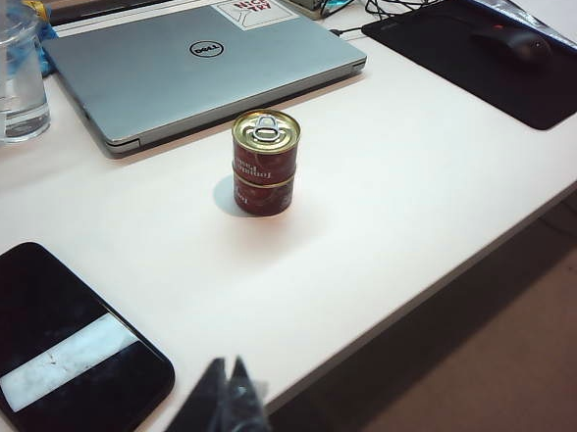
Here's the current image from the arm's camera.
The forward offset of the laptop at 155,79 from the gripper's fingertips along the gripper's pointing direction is 42.1 cm.
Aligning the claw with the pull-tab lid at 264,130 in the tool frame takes 0.1 cm to the right and 4.4 cm down.
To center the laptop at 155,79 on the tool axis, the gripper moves 12.1 cm to the left and 4.3 cm down.
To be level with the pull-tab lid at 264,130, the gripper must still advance 26.7 cm.
